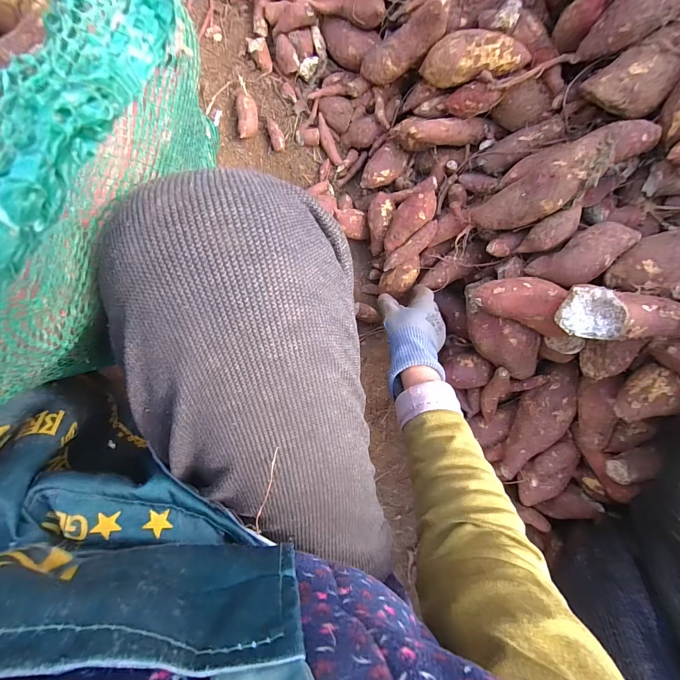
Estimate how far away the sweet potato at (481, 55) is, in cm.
41.5
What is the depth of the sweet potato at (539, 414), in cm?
52.9
